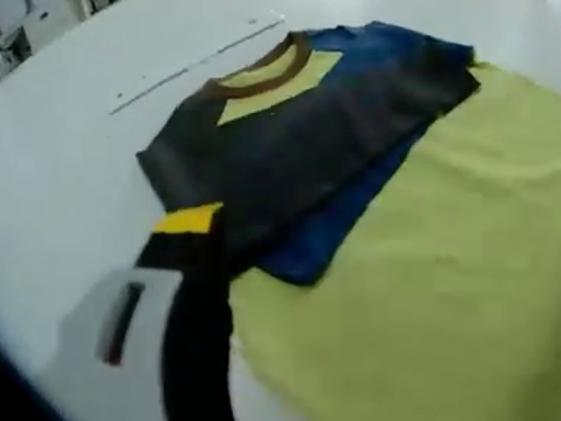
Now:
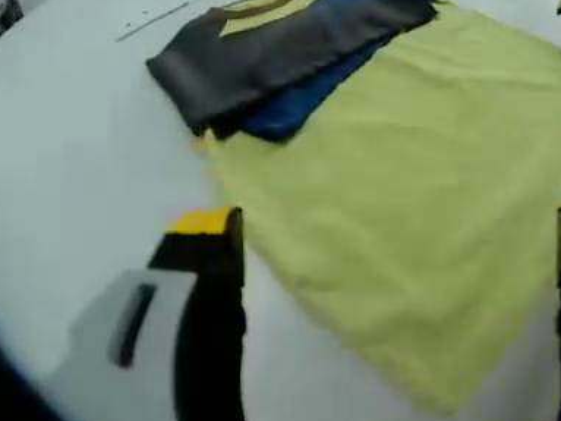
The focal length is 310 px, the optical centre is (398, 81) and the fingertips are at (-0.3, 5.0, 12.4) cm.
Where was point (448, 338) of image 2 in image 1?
out of view
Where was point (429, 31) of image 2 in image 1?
[469, 111]
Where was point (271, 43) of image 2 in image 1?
[280, 139]
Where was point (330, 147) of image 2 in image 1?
[364, 295]
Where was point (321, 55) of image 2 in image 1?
[343, 159]
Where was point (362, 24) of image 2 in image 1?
[390, 108]
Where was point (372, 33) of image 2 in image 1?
[404, 122]
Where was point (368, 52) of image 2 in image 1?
[401, 151]
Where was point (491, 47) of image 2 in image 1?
[540, 127]
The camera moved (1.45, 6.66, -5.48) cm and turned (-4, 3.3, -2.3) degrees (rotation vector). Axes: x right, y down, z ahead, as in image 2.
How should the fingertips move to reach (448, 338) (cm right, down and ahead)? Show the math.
Match in image 1: out of view, so can't triangulate
Estimated depth ≈ 12.1 cm
Right of the camera ≈ 2.7 cm
Down from the camera ≈ 13.8 cm
From the fingertips = (right, down, depth) - fingertips = (2.7, 13.8, 12.1) - (-0.3, 5.0, 12.4) = (3.0, 8.8, -0.3) cm
Is that point where the fingertips would close? no
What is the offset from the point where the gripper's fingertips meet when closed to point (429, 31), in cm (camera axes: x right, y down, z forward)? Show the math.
Match in image 1: (469, 111)
Lens distortion: small
Without the rotation = (469, 111) rotated by (4, -3.3, 2.3) degrees = (449, 91)
Shift in y = 91 - 31 = 60 px
Pixels from centre = 91 - 81 = 10 px
Depth = (focal length · move down - pixels from centre · move ahead) / shift = (310 · 6.66 - 10 · (-5.48)) / 60 = (2064.6 - (-54.8)) / 60 = 2119.4 / 60 = 35.3 cm
Right of the camera = (x - centre x) · depth / focal length = (429 - 398) · 35.3 / 310 = 3.5 cm
Down from the camera = (y - centre y) · depth / focal length = (31 - 81) · 35.3 / 310 = -5.7 cm
From the fingertips = (right, down, depth) - fingertips = (3.5, -5.7, 35.3) - (-0.3, 5.0, 12.4) = (3.8, -10.7, 22.9) cm
Is that point where the fingertips would close? no
